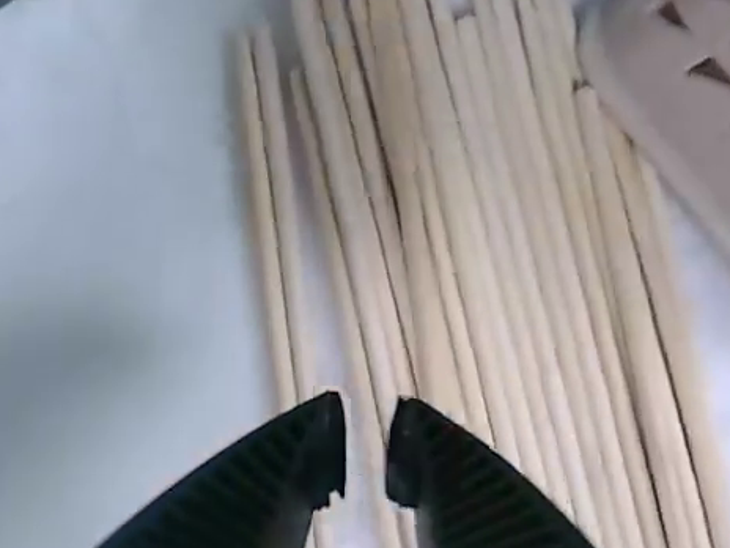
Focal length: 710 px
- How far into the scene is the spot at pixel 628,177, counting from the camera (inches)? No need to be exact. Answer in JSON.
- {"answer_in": 8}
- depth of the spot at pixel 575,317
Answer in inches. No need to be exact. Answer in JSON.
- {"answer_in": 8}
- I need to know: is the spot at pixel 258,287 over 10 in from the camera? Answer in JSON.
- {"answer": false}
